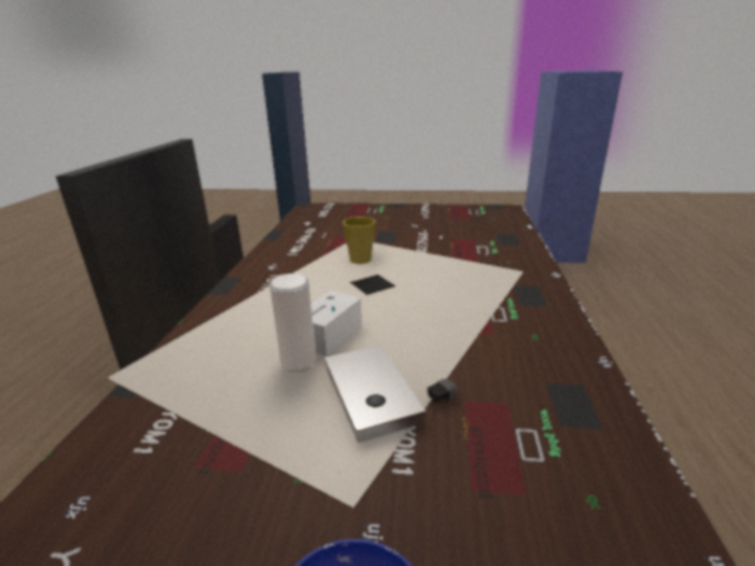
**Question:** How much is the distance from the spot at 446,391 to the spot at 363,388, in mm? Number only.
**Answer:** 106

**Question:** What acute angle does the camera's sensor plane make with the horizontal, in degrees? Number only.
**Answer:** 64

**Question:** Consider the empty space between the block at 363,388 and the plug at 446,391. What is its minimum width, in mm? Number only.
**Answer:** 23

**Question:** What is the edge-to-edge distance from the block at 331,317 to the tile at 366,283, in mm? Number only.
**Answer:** 97

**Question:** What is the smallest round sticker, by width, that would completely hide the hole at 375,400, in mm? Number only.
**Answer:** 27

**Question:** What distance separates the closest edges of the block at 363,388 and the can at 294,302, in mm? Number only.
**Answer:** 19

